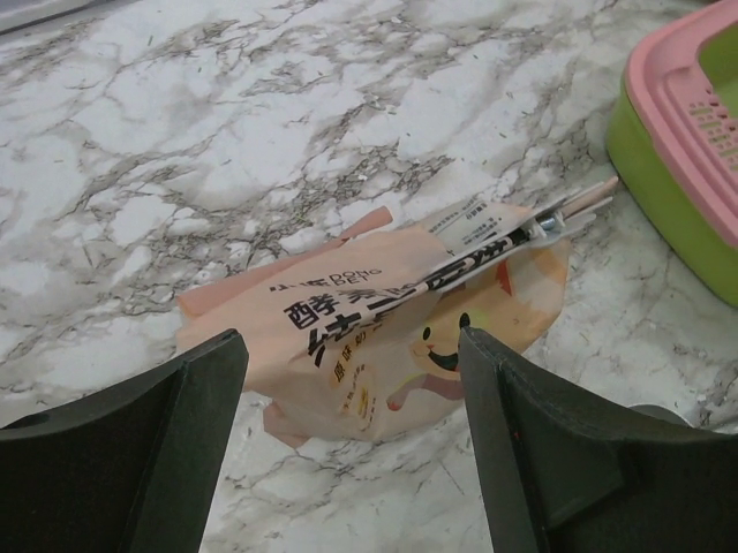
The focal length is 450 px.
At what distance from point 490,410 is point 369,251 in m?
0.187

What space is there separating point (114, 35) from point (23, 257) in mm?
252

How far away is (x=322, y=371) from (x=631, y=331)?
1.009 ft

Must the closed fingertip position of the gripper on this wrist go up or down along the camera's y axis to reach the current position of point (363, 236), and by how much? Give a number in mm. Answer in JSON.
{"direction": "up", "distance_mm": 50}

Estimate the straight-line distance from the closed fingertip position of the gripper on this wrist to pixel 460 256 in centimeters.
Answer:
10.0

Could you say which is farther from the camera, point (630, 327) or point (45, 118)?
point (45, 118)

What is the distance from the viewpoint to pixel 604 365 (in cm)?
37.6

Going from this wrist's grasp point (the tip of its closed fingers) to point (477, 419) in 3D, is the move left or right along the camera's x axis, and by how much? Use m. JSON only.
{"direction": "right", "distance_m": 0.037}

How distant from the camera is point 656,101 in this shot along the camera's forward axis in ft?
1.168

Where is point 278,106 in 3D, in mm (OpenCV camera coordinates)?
(-93, -174, 444)

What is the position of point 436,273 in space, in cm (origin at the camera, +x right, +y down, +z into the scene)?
(3.1, -0.4, 22.0)

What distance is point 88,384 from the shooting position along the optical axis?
0.347 metres

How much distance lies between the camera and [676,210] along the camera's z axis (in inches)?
14.80

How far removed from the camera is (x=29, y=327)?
35.8cm

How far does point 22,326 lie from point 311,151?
283 mm

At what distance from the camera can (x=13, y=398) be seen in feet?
1.116

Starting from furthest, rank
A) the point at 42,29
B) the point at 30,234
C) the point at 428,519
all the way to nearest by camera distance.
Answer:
the point at 42,29
the point at 30,234
the point at 428,519

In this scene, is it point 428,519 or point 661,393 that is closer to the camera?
point 428,519

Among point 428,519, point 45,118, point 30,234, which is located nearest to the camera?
point 428,519

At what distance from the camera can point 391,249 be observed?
0.950 feet

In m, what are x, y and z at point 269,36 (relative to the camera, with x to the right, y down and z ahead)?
(-0.110, -0.260, 0.474)

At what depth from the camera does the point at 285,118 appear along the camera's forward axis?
440 mm

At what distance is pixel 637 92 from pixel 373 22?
280 millimetres

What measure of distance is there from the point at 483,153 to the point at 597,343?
20.4 cm

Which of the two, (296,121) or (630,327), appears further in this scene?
(296,121)

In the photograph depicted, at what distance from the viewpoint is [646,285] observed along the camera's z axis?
15.86 inches

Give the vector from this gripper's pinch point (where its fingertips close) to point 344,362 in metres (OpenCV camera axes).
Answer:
(-0.007, 0.020, 0.069)
